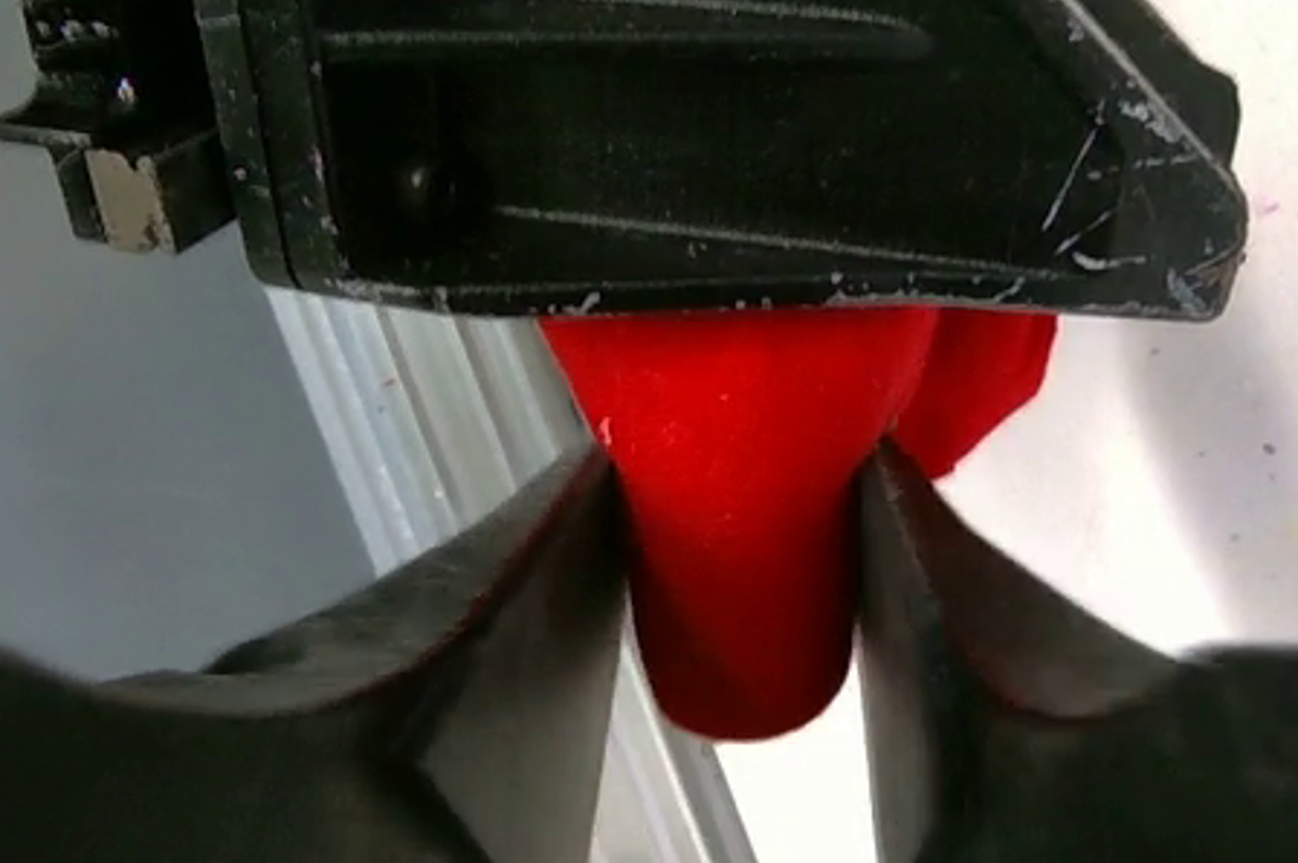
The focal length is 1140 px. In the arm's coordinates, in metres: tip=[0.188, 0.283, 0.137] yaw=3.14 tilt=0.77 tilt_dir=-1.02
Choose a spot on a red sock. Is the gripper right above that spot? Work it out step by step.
Red sock: pixel (746, 522)
Where the gripper would land: (1014, 272)
Error right in the image ≈ 0.014 m, after correcting for the viewing angle (in raw pixels, the point is left of the landing spot)
Error up in the image ≈ 0.002 m
Image right, in the arm's axes = (cos(yaw), sin(yaw)) = (cos(3.14), sin(3.14)) = (-1.000, 0.002)
Image up, in the arm's axes = (-sin(yaw), cos(yaw)) = (-0.002, -1.000)
Move = error right × image right + error up × image up = 0.014 × (-1.000, 0.002) + 0.002 × (-0.002, -1.000) = (-0.014, -0.002) m
Target = tip + move = (0.188, 0.283) + (-0.014, -0.002) = (0.174, 0.281) m
Length of the move = √((-0.014)² + (-0.002)²) = 0.014 m
Lined up (within 0.02 m)? 0.014 < 0.02, so yes
